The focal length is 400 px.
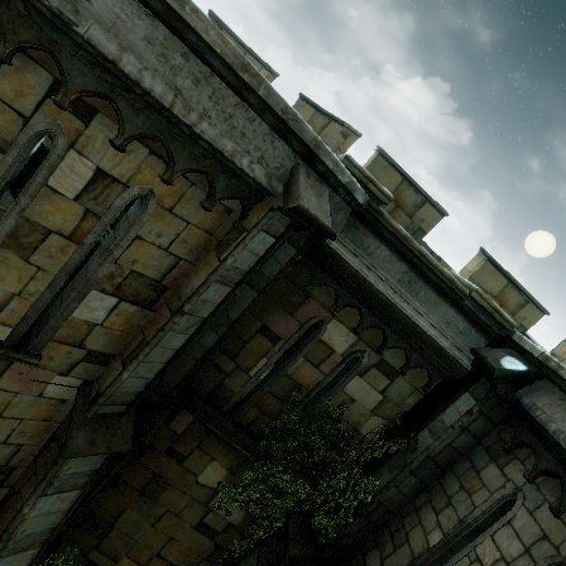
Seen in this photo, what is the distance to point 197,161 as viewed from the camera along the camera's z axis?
14.0 ft

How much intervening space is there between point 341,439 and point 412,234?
5.25 metres

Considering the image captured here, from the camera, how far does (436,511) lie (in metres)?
6.36

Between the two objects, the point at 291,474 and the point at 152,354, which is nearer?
the point at 152,354

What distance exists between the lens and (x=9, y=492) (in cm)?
610

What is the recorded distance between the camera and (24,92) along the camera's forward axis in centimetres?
361

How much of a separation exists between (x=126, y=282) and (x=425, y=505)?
568 cm

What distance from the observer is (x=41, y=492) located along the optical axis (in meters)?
5.65

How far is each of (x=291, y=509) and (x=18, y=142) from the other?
7.60 meters

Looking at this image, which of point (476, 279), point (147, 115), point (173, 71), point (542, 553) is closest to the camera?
point (173, 71)

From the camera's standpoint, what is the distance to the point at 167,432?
750 cm

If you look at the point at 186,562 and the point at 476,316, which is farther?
the point at 186,562

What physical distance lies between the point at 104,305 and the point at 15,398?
172cm

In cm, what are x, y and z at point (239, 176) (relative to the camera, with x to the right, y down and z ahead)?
(-49, -123, 454)

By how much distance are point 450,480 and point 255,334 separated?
384cm

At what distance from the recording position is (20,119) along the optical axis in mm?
3696

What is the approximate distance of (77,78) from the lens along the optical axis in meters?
3.57

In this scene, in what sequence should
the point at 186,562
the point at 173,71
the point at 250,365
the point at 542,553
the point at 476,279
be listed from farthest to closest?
the point at 476,279 > the point at 186,562 > the point at 250,365 > the point at 542,553 > the point at 173,71

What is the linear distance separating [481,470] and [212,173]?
5.75m

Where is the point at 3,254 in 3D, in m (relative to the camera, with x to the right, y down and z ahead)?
(-2.93, -0.31, 4.23)

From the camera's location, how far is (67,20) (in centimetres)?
320

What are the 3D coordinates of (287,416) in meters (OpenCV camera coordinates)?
(0.08, 2.30, 7.22)

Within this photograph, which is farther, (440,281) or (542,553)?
(440,281)
